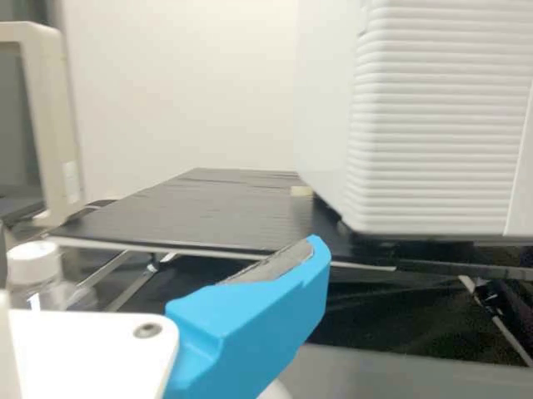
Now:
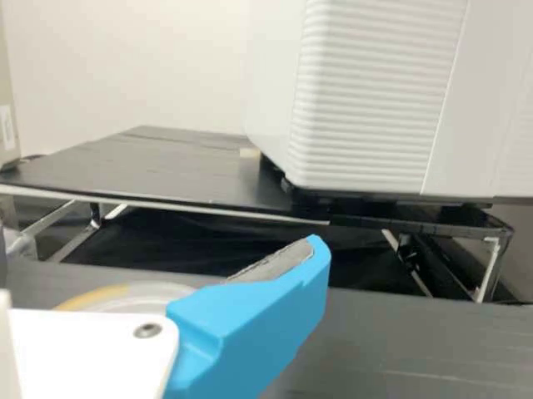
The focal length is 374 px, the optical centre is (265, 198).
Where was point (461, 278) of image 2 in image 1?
out of view
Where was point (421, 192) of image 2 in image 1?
[505, 233]
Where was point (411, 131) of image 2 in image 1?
[486, 165]
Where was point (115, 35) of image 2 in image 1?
[170, 85]
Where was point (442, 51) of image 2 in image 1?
[515, 76]
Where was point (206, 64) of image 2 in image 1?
[255, 105]
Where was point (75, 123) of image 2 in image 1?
[135, 169]
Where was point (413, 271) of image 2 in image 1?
[495, 316]
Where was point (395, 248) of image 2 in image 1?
[470, 290]
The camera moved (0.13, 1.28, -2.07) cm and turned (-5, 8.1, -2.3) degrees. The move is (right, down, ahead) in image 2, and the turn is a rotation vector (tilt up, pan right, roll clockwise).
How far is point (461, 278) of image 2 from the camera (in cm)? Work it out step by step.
Match in image 1: out of view, so can't triangulate
Estimated depth ≈ 47.4 cm
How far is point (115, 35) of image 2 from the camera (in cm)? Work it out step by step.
Match in image 1: (170, 85)
Lens distortion: small
Corrected for the turn = (170, 85) rotated by (5, -8.1, 2.3) degrees = (113, 37)
Parallax in x = 113 - 115 = -2 px, too small to triangulate
Estimated depth ≈ 106.3 cm
